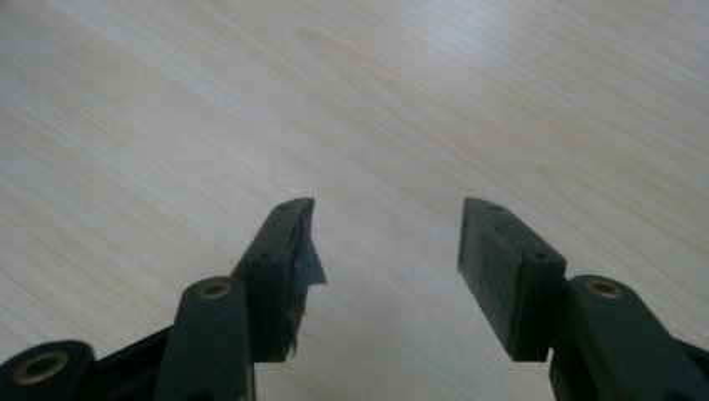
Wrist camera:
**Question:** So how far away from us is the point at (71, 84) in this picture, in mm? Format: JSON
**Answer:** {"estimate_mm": 171}

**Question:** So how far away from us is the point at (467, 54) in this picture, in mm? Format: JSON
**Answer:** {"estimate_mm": 177}

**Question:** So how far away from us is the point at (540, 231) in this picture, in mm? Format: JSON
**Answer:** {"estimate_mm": 156}

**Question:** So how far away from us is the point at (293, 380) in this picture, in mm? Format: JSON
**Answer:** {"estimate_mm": 138}

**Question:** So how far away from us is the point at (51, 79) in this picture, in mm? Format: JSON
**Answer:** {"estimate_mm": 172}

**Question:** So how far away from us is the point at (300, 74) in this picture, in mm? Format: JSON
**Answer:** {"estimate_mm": 176}

